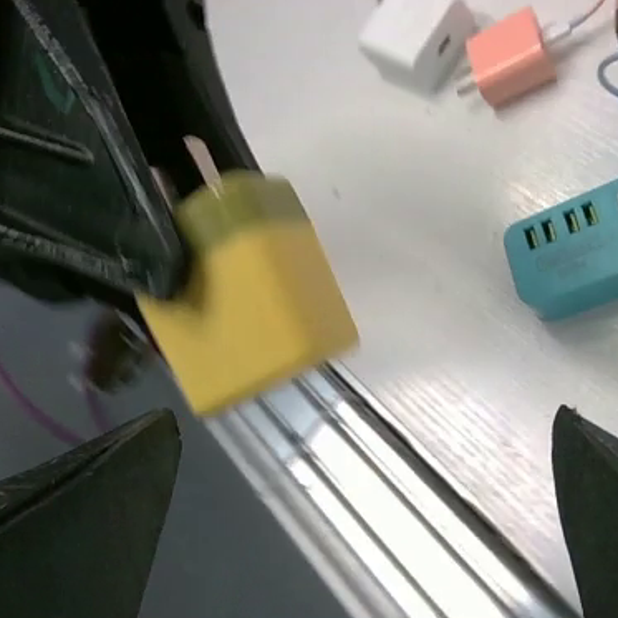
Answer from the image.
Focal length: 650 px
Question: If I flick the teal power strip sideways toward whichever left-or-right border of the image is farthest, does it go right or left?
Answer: left

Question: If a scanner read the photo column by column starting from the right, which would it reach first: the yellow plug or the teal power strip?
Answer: the teal power strip

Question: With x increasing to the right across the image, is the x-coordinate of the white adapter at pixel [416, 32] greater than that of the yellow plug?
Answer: yes

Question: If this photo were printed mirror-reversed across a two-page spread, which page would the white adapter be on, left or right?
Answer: left

